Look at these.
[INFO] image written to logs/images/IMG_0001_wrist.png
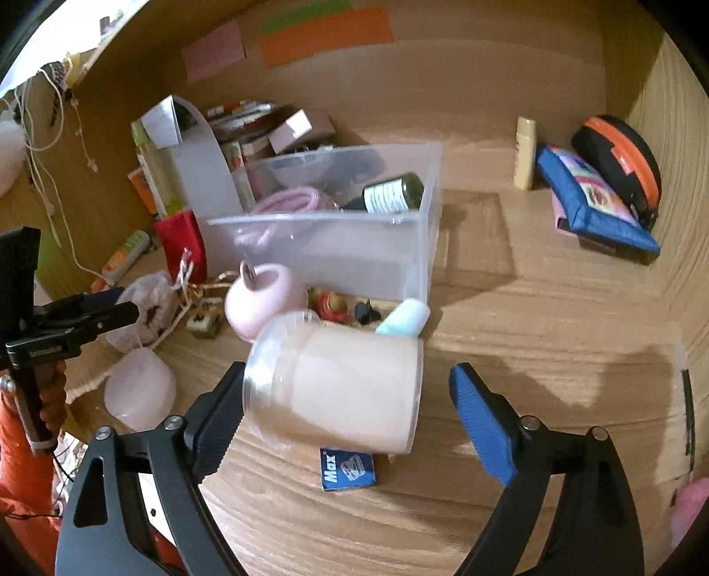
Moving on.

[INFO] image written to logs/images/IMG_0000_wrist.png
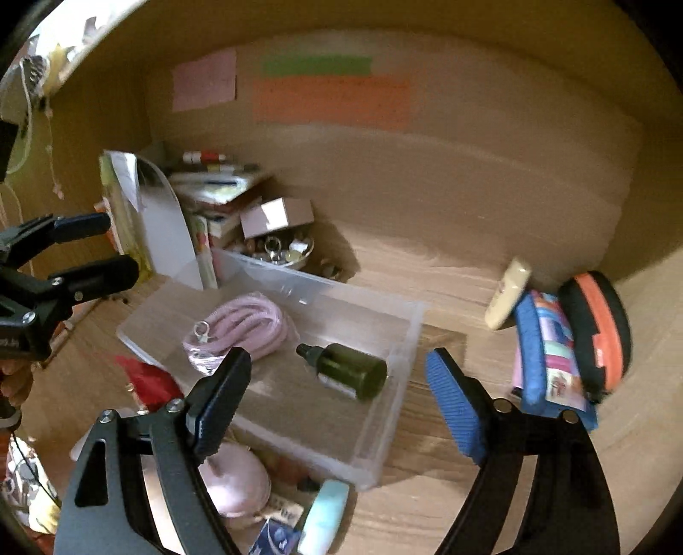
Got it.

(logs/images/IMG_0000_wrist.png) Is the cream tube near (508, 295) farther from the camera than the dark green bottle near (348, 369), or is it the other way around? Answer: cream tube
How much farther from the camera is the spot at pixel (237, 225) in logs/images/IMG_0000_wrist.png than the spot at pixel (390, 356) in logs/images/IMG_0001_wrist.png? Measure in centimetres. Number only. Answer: 22.0
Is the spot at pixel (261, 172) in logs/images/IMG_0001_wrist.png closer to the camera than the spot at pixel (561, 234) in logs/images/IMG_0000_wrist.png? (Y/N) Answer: N
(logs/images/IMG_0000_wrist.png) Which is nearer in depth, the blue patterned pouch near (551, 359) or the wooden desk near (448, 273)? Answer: blue patterned pouch
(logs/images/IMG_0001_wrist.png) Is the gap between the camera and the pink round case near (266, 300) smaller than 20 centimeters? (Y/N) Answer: Y
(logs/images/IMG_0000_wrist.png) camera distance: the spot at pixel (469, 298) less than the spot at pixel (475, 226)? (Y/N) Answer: N
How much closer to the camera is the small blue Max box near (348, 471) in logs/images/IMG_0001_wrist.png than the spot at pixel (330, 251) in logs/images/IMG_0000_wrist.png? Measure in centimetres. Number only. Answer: 27.7
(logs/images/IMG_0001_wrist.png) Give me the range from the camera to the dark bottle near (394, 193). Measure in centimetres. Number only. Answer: 23.1
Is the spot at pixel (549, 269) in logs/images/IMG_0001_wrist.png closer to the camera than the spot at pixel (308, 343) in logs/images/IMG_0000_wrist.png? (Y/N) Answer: Y
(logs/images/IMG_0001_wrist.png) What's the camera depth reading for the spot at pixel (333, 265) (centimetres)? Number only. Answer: 19.5
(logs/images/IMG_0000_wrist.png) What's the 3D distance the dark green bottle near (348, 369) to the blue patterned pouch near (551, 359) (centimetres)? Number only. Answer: 20.9
